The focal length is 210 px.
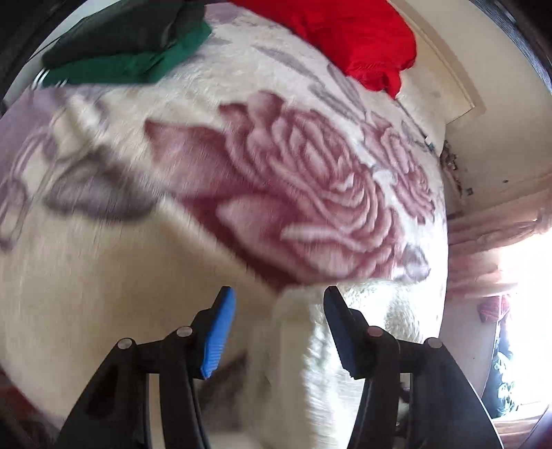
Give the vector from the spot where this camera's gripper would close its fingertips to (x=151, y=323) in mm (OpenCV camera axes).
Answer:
(-129, 57, 47)

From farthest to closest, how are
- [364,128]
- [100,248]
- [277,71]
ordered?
[364,128], [277,71], [100,248]

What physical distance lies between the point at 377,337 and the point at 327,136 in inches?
16.74

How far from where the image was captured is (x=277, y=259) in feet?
0.914

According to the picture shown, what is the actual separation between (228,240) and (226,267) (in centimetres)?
3.2

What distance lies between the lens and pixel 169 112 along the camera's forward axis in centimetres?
22.2

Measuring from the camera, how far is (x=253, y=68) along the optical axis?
319 millimetres

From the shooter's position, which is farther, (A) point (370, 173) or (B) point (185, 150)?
(A) point (370, 173)

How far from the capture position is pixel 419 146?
30.20 inches

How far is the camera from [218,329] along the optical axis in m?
0.086

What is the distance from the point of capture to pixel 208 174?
0.252m

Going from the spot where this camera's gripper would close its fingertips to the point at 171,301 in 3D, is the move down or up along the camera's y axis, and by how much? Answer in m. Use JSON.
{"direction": "down", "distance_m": 0.036}

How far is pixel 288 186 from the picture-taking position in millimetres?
322

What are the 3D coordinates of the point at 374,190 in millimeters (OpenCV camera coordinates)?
(232, -105, 458)

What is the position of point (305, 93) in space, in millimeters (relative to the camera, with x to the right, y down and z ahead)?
(64, -321, 401)

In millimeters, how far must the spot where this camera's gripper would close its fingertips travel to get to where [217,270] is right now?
123

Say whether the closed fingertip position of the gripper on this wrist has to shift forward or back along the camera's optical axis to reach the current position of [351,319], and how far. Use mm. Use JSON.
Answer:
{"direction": "back", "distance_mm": 49}

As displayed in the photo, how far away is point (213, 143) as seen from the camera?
26.4 cm

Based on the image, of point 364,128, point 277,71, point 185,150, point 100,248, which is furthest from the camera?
point 364,128

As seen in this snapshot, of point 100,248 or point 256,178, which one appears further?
point 256,178

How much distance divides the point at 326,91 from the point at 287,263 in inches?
18.55

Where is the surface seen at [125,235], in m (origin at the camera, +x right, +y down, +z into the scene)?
(-0.160, 0.001, 0.182)

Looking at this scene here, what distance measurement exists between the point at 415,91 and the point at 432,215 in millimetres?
766

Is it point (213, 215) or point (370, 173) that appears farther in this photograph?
point (370, 173)

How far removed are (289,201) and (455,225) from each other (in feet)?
5.413

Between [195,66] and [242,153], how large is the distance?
0.624 ft

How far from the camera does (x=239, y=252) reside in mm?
255
